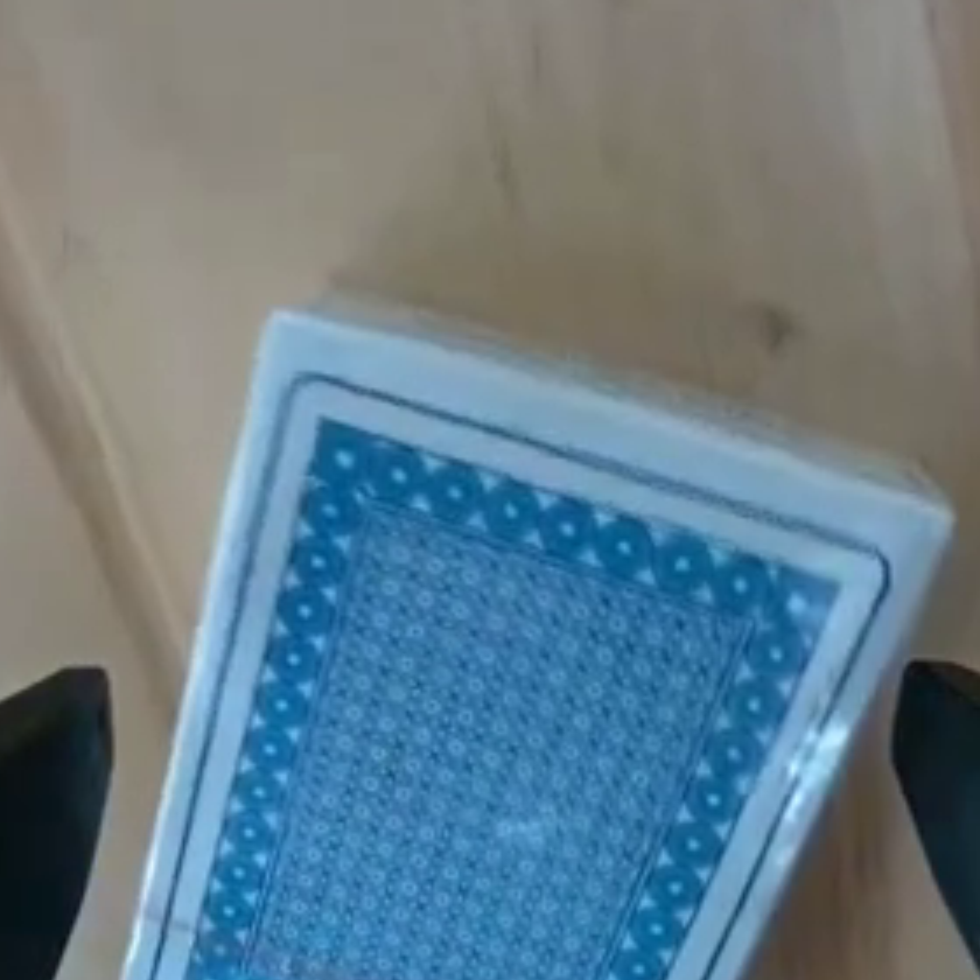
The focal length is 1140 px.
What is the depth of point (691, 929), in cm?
11.2
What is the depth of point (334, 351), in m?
0.100
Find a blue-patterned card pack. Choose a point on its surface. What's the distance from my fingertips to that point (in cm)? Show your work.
Where the fingertips would meet: pixel (513, 709), depth ≈ 11.0 cm
Blue-patterned card pack: pixel (565, 586), depth ≈ 10.3 cm
Forward = object depth - fingertip depth = 10.3 - 11.0 = -0.7 cm
Right of the fingertips ≈ 0.4 cm
Down from the fingertips ≈ -1.2 cm
Total distance = √(forward² + right² + down²) = √((-0.7)² + 0.4² + (-1.2)²) = 1.4 cm
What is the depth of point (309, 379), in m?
0.101
